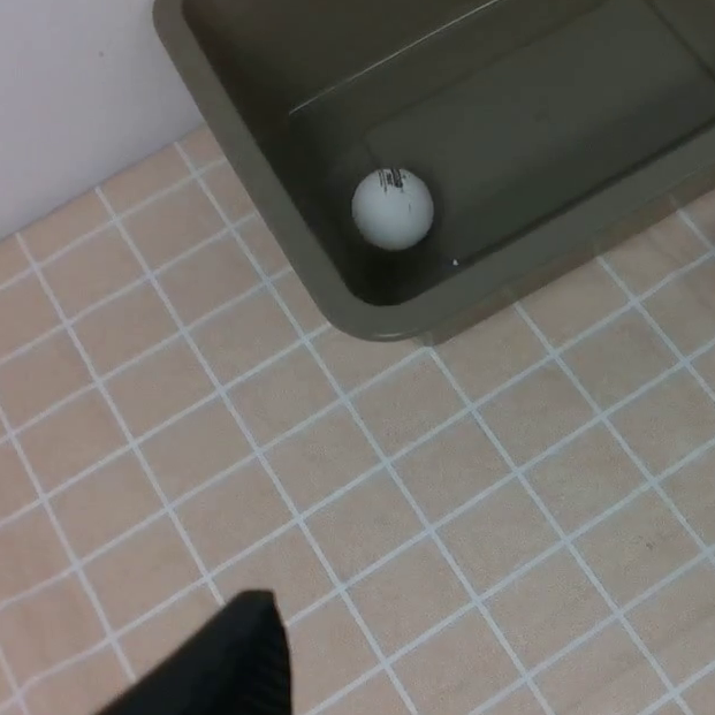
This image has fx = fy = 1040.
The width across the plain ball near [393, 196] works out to 3.9 centimetres.
